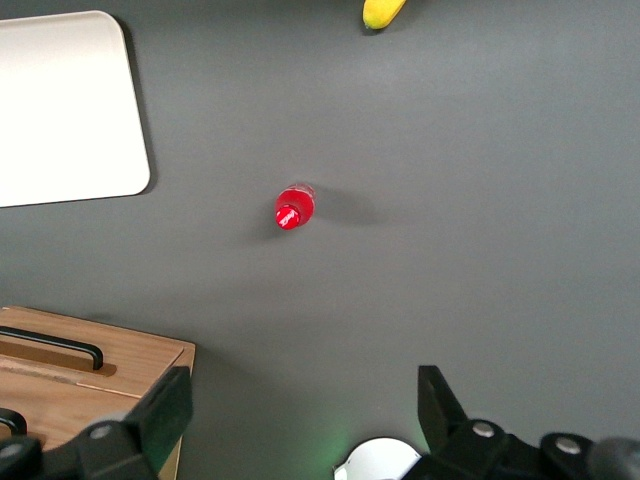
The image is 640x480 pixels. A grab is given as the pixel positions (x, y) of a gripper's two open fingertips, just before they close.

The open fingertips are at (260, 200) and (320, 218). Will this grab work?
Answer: Yes

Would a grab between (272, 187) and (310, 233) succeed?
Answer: Yes

